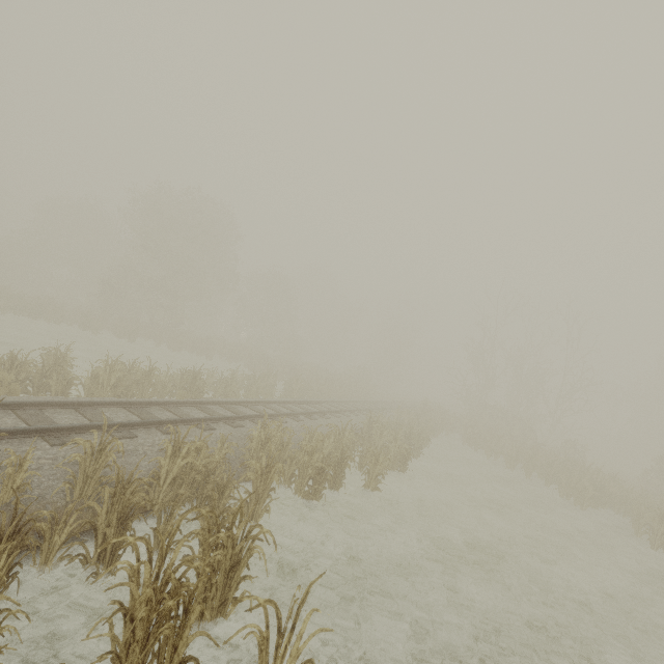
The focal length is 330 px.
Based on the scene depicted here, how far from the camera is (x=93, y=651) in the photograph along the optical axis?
13.4 ft

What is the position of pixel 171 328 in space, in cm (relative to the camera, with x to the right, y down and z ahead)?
(-1495, -34, 3097)

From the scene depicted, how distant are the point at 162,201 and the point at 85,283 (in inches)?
575

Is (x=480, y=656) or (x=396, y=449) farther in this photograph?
(x=396, y=449)

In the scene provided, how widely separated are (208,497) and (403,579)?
15.1ft

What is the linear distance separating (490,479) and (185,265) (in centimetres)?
3110

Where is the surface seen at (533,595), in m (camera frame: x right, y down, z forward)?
(4.93, 6.43, 8.12)

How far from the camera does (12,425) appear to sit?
6746 millimetres

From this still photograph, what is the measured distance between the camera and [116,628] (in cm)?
444

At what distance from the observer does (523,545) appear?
10.8 metres

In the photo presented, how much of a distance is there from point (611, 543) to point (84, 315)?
32.8 metres

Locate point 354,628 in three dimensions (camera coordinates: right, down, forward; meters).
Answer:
(0.37, 4.97, 5.57)

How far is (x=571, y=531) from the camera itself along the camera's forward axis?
13172 millimetres

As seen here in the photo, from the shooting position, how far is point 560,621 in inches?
290

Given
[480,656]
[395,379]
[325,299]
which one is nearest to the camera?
[480,656]

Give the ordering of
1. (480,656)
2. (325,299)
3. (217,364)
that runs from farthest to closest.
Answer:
(325,299) → (217,364) → (480,656)

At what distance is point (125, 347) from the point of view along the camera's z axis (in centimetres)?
2467

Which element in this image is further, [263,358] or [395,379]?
[395,379]

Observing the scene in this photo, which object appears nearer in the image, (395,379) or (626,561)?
(626,561)
